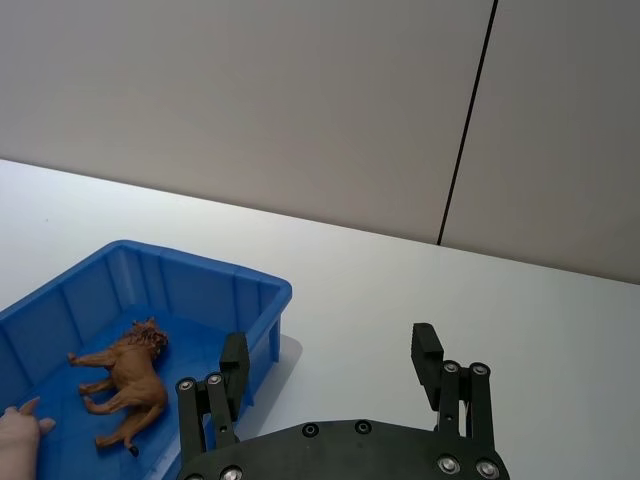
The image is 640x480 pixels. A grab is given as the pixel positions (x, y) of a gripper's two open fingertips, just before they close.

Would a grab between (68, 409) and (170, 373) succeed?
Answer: Yes

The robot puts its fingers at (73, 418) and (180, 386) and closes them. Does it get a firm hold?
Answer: Yes

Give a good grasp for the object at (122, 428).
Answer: [[71, 419], [173, 373]]

